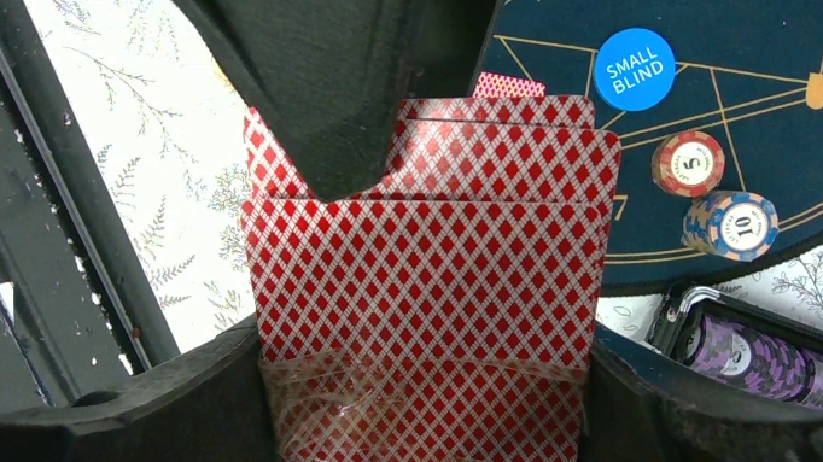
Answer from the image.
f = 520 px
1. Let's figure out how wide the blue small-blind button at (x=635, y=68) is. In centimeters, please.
That'd be about 5 cm.
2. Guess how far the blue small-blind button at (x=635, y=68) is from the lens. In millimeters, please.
Somewhere near 321 mm.
